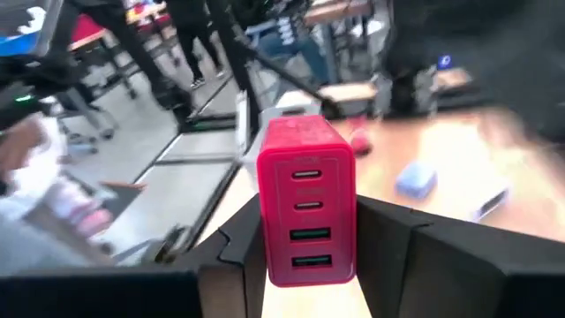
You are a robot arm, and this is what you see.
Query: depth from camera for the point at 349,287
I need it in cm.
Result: Approximately 36.7cm.
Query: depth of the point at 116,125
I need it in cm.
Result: Approximately 360.6cm.
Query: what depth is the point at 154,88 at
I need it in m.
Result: Approximately 0.782m.
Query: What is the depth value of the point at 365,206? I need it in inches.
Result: Approximately 3.4in.
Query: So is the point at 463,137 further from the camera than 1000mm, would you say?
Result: No.
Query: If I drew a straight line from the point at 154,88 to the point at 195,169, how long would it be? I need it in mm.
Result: Approximately 1558mm.
